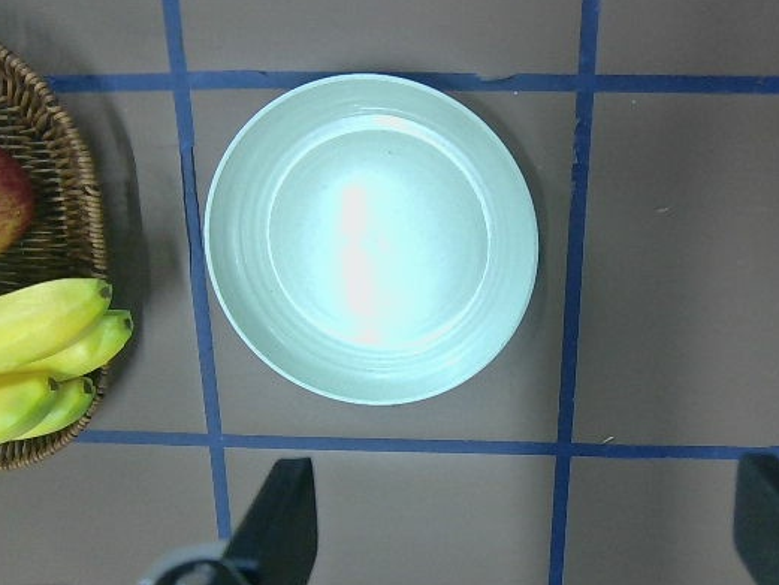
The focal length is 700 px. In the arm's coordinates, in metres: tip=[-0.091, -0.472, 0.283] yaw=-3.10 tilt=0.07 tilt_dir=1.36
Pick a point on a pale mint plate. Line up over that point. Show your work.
Pale mint plate: at (370, 234)
Going straight down, the gripper lands at: (510, 243)
Gap right in the image ≈ -0.086 m
Gap up in the image ≈ 0.005 m
Image right, in the arm's axes = (cos(yaw), sin(yaw)) = (cos(-3.10), sin(-3.10)) = (-0.999, -0.042)
Image up, in the arm's axes = (-sin(yaw), cos(yaw)) = (0.042, -0.999)
Move = gap right * image right + gap up * image up = -0.086 * (-0.999, -0.042) + 0.005 * (0.042, -0.999) = (0.086, -0.001) m
Goal = tip + move = (-0.091, -0.472) + (0.086, -0.001) = (-0.005, -0.473) m
Distance to move = sqrt(0.086^2 + (-0.001)^2) = 0.086 m
Lined up before moving (within 0.02 m)? 0.086 >= 0.02, so no
